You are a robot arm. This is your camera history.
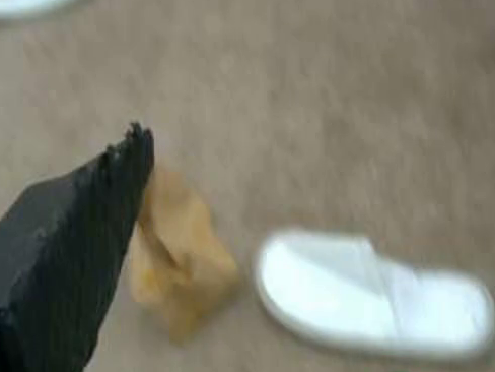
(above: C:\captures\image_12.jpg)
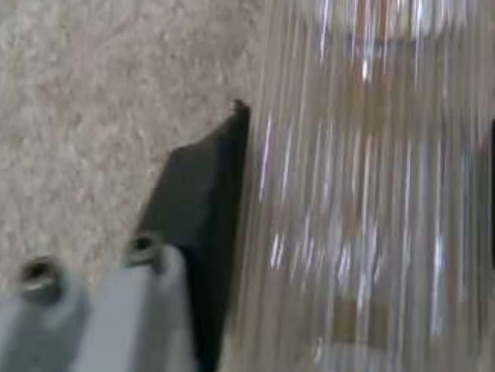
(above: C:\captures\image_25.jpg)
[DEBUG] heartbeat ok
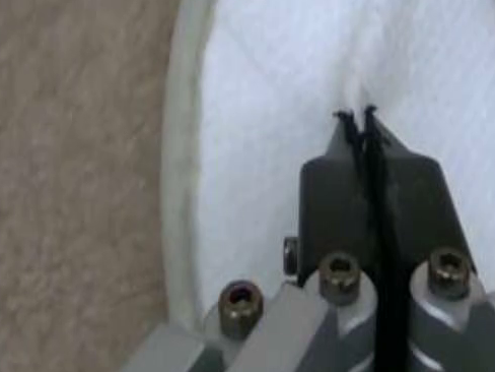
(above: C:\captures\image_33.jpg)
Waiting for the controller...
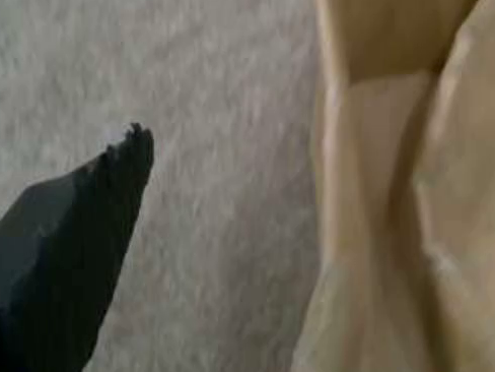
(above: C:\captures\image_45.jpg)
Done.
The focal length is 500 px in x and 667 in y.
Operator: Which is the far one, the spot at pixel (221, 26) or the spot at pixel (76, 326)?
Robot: The spot at pixel (221, 26).
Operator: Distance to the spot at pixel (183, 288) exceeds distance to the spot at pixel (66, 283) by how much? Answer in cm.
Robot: 5.6 centimetres.
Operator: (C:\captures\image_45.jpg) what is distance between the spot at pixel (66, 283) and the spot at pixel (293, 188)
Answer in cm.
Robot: roughly 7.5 centimetres
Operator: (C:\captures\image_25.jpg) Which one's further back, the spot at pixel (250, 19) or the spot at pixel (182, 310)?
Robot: Farther: the spot at pixel (250, 19)
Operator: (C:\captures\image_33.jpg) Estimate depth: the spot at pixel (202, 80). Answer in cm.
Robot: Maybe 14.4 centimetres.
